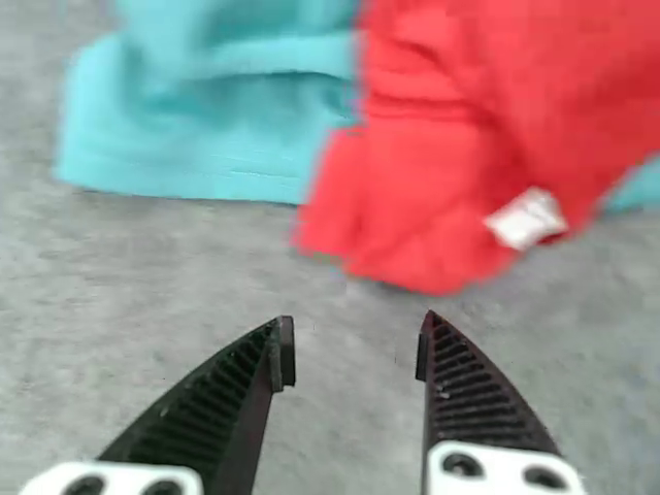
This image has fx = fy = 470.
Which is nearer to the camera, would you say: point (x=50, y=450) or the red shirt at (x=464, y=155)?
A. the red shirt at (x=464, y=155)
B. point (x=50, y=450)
A
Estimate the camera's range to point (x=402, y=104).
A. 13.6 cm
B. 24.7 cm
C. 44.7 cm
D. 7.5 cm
A
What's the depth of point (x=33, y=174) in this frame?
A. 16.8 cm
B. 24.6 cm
A
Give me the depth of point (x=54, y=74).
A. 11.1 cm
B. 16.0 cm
B
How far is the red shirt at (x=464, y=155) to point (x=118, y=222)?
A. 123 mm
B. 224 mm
A
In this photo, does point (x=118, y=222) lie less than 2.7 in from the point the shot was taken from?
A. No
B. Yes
A
